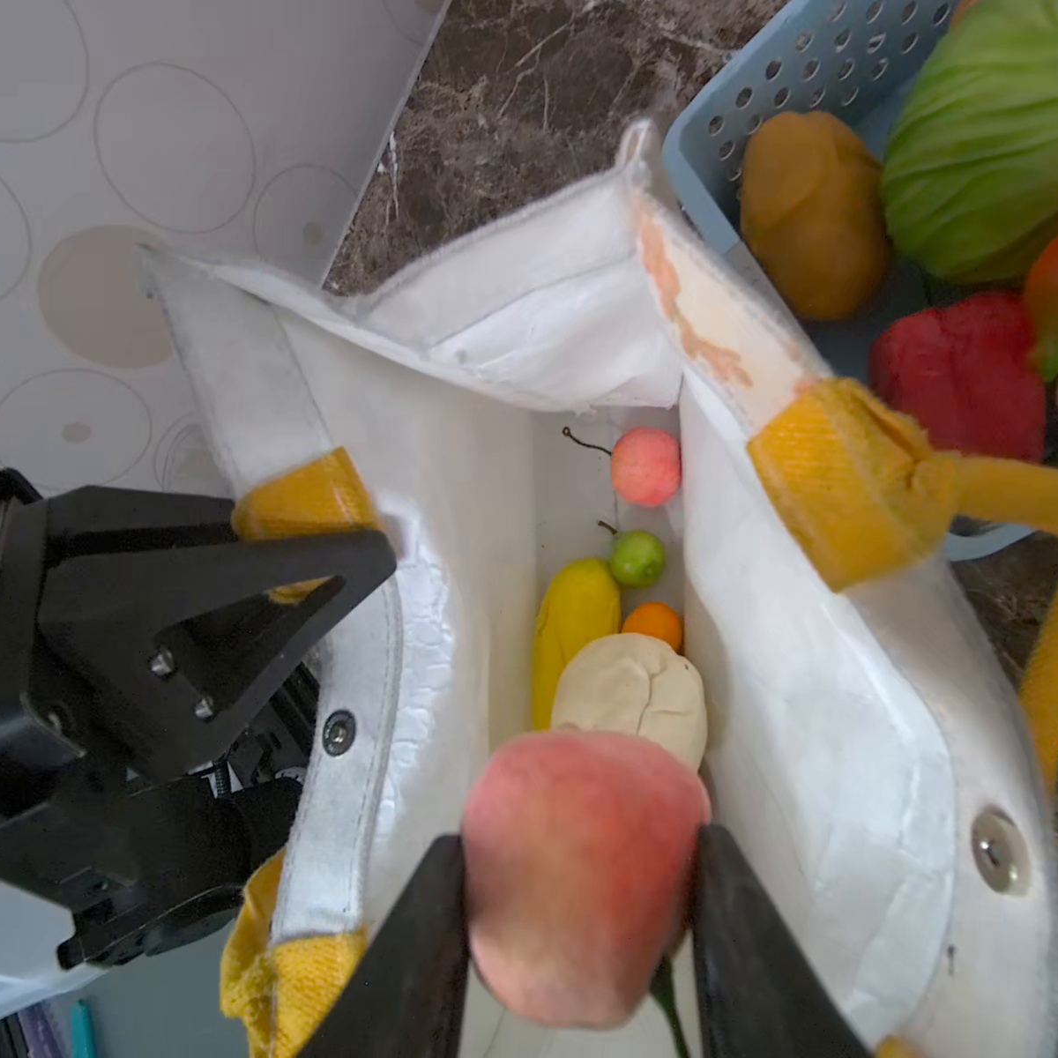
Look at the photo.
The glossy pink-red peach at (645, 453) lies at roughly 0.308 m from the camera.
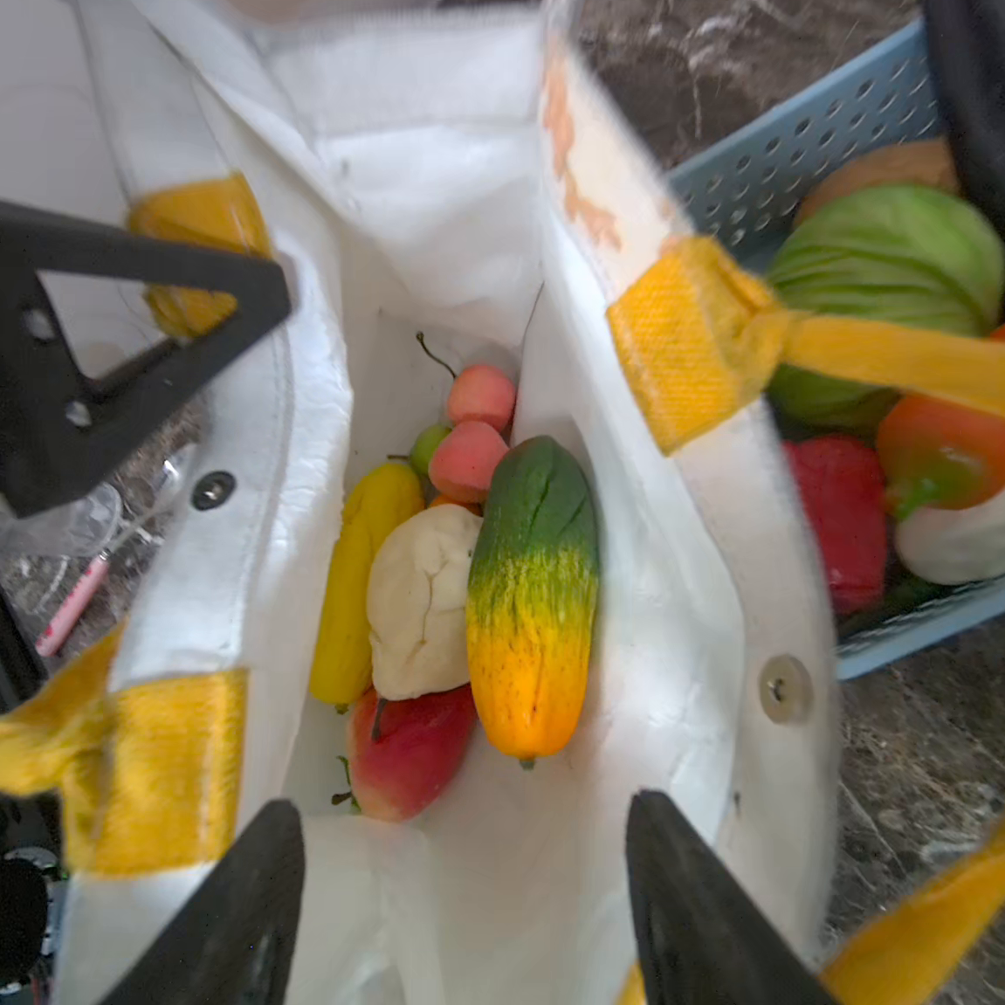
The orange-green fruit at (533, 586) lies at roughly 0.214 m from the camera.
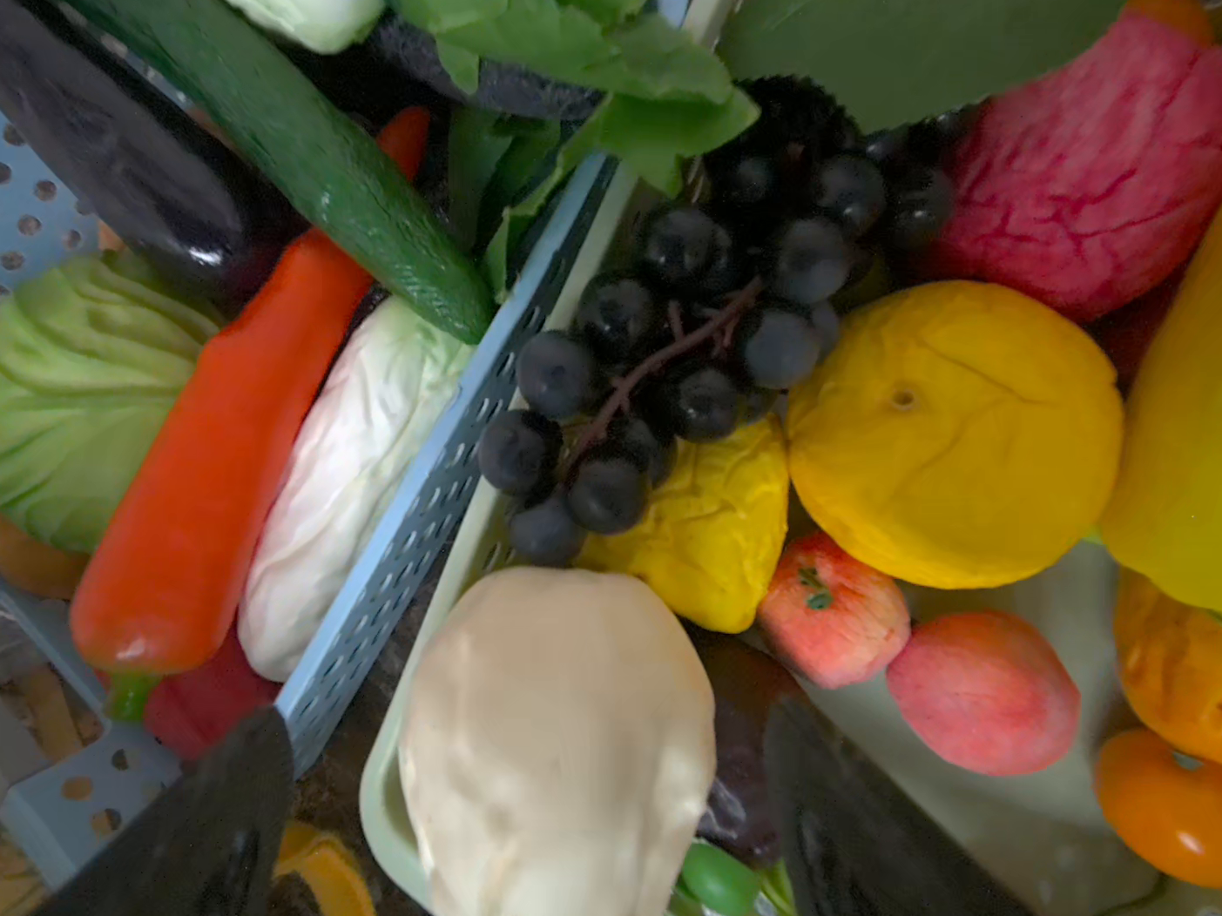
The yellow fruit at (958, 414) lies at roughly 0.125 m from the camera.
